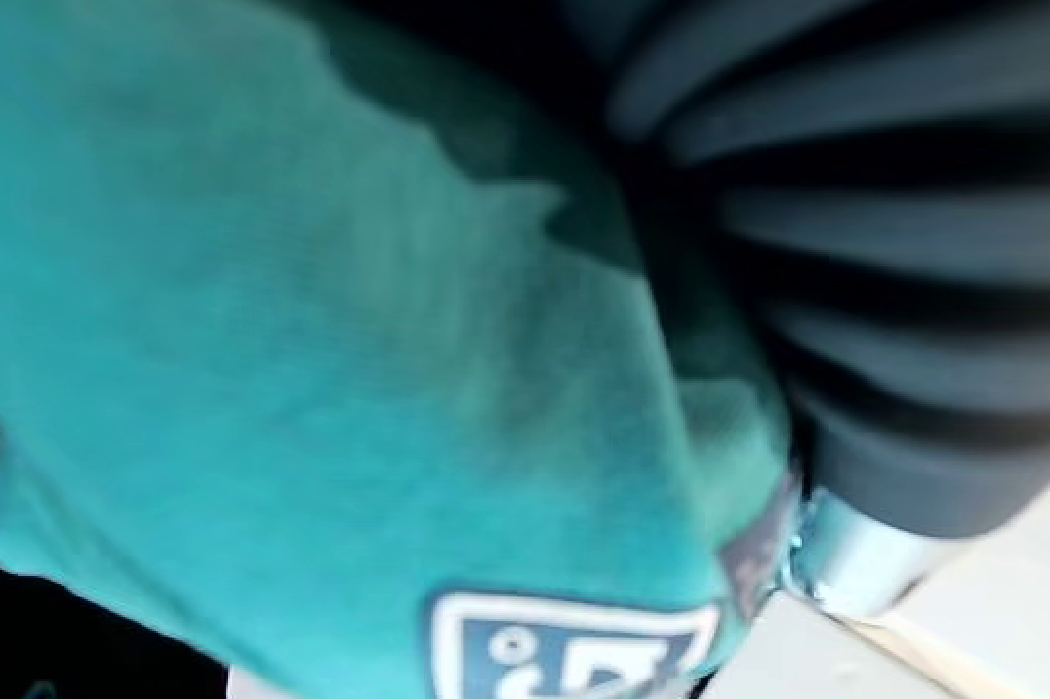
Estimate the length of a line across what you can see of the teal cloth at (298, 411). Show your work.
Real span ~ 7.4 cm
Edge pixels: (196, 647), (452, 61)
Apparent span = sqrt((452 - 196)**2 + (647 - 61)**2) = 639 px
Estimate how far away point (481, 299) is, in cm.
6.1
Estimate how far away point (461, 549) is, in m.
0.066
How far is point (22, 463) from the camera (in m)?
0.066
